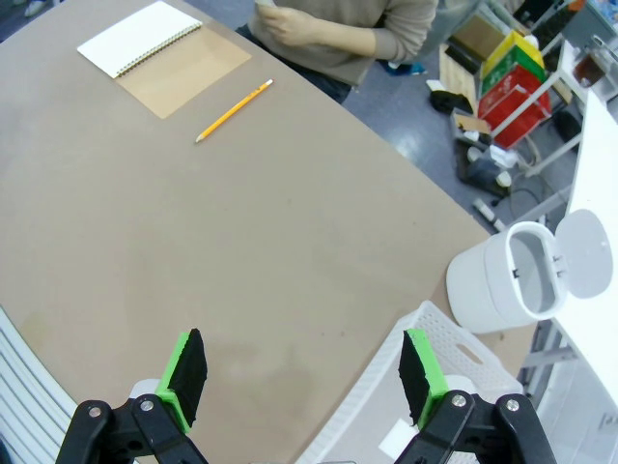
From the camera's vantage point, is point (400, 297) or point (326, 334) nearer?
point (326, 334)

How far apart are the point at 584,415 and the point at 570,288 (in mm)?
1272

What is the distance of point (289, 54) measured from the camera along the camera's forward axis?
73.0 cm

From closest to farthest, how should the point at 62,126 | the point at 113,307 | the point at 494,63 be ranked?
the point at 113,307, the point at 62,126, the point at 494,63

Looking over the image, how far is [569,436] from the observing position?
1041 millimetres

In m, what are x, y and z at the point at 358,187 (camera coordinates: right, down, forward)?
(0.075, -0.080, 0.523)

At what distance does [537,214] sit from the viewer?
4.828 feet

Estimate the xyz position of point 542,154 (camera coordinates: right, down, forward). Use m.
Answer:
(1.704, -0.626, 2.120)

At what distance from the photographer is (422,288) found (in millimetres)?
493

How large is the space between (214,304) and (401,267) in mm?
264

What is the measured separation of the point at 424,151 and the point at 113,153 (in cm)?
165.9

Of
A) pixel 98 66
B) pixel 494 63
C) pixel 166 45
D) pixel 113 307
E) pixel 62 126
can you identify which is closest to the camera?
pixel 113 307

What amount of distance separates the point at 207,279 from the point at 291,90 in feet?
1.129

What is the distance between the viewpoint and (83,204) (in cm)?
40.8

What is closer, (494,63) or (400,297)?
(400,297)

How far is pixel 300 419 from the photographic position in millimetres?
391

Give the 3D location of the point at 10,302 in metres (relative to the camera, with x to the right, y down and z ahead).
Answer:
(-0.394, 0.082, 0.337)

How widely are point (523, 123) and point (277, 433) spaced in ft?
6.946

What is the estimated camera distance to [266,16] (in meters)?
0.581

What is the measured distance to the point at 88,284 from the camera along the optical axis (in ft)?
1.242

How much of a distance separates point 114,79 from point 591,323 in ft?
3.502

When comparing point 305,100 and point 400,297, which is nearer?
point 400,297

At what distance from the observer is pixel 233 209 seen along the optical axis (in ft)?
1.512
